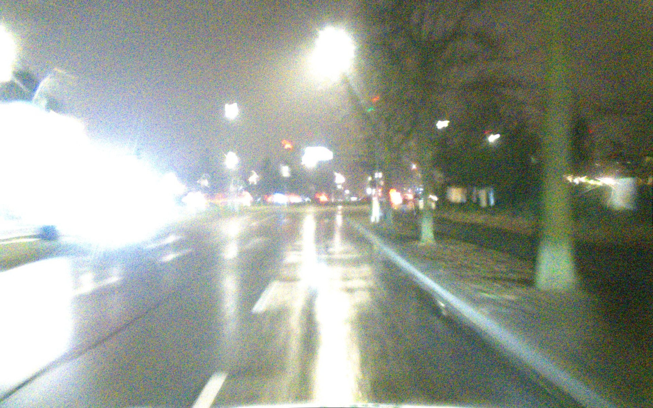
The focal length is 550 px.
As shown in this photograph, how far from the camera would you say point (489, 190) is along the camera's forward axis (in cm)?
2803

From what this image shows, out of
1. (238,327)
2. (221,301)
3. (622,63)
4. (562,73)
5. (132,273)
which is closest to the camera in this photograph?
(238,327)

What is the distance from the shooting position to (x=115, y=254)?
16.0m

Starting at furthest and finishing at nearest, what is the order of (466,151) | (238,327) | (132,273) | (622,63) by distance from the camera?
(466,151) → (622,63) → (132,273) → (238,327)

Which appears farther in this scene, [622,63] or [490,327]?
[622,63]

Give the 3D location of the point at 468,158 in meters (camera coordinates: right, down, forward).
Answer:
(7.67, -2.27, 30.83)

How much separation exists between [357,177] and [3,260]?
140 feet

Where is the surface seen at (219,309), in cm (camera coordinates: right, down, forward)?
(-168, 155, 820)

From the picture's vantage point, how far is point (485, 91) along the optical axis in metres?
16.9

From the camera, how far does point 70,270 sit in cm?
1244

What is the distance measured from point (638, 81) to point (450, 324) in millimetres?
9958

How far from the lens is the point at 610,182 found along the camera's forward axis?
16.6 metres

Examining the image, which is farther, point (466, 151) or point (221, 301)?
point (466, 151)

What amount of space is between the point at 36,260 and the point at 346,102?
58.8 ft

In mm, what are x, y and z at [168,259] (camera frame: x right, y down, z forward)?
(-4217, 1463, 14209)

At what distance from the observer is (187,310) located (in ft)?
25.9

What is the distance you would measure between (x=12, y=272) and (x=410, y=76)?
12.1 m

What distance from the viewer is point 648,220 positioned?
14550 millimetres

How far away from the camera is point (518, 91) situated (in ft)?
52.4

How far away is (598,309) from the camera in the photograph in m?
7.25

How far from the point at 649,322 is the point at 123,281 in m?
8.87

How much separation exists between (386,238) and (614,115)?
953cm
